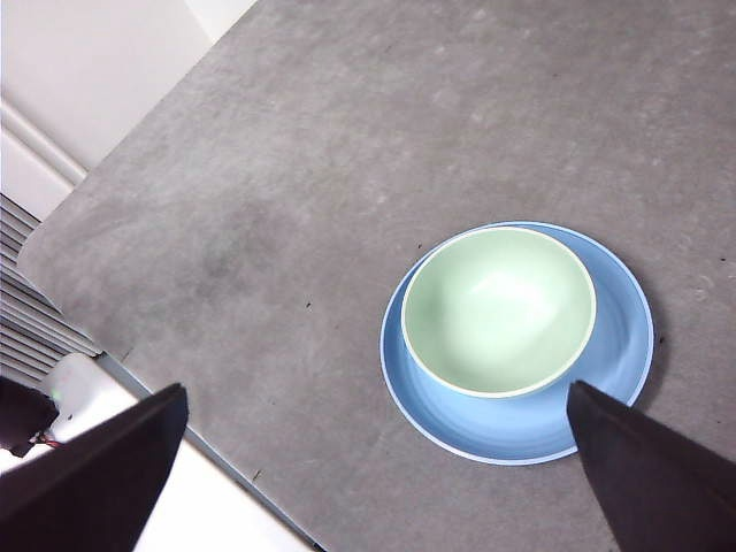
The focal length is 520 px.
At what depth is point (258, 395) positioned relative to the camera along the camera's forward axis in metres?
0.467

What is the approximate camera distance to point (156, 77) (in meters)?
1.404

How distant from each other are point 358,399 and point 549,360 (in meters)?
0.156

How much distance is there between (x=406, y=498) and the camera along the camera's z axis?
37.8cm

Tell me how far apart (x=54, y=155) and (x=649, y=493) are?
1570mm

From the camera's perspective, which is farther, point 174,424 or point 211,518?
point 211,518

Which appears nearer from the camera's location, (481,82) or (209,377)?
(209,377)

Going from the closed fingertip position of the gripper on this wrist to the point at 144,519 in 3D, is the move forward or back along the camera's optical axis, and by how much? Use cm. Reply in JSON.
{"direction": "back", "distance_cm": 1.8}

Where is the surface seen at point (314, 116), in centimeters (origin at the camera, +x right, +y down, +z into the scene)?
(-7.9, -19.9, 65.4)

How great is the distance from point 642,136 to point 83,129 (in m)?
1.369

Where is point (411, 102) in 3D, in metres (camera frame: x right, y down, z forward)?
(0.039, -0.199, 0.603)

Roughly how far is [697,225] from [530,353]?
166 millimetres

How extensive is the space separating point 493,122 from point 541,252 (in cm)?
19.8

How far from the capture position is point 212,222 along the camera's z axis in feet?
2.015

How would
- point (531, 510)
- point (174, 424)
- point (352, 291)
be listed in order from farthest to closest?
point (352, 291)
point (531, 510)
point (174, 424)

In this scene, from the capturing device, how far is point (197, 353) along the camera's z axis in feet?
1.696

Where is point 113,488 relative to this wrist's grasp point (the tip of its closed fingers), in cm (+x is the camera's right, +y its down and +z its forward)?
(-4.9, 0.9, -2.9)

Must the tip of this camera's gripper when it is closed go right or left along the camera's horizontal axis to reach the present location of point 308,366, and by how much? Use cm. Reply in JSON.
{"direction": "left", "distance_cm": 6.2}

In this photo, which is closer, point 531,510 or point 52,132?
point 531,510

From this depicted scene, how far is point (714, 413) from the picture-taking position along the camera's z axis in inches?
13.38

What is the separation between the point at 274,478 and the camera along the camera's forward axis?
0.420 m

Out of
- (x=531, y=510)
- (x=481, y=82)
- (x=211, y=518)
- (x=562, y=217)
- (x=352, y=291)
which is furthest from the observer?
(x=481, y=82)

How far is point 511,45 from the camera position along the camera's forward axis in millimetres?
595

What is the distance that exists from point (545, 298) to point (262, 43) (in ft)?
2.010

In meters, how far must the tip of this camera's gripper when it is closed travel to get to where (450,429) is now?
0.282

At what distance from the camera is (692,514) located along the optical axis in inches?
3.17

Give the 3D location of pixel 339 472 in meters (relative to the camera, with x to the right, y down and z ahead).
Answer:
(-0.029, 0.154, 0.404)
